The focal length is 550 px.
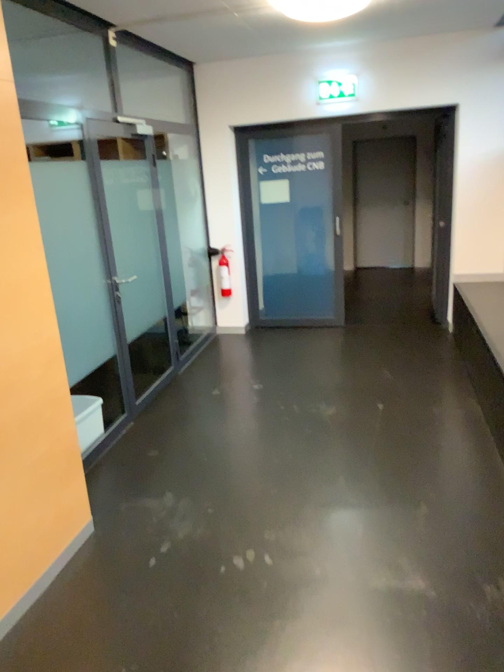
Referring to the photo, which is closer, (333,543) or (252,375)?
(333,543)

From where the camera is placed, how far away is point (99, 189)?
3.48m

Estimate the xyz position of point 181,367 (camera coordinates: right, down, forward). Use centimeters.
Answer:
(-63, 35, 498)

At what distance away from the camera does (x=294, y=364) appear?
15.8 feet

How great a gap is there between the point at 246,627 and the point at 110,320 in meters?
2.19

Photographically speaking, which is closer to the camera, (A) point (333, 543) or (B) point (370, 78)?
(A) point (333, 543)

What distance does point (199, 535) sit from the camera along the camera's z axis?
262cm

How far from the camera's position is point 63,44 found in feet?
11.8

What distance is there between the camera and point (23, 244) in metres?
2.21

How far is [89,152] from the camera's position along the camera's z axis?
344 centimetres

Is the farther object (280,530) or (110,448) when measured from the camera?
(110,448)

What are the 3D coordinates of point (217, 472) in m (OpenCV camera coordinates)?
(-0.19, 0.82, 3.16)

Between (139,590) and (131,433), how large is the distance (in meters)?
1.57

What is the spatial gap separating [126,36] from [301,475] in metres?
3.29

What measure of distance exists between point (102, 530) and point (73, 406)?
916mm

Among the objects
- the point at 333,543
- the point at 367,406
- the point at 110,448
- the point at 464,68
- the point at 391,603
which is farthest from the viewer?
the point at 464,68

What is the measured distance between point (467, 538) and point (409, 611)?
0.57 m

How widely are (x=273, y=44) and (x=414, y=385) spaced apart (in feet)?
9.65

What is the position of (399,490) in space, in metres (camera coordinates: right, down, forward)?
(0.77, 0.84, 2.88)

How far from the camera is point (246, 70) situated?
493 centimetres

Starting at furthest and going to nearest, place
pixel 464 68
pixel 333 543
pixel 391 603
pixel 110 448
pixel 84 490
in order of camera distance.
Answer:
pixel 464 68, pixel 110 448, pixel 84 490, pixel 333 543, pixel 391 603

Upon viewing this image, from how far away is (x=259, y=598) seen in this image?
220 centimetres

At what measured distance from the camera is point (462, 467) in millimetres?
3055
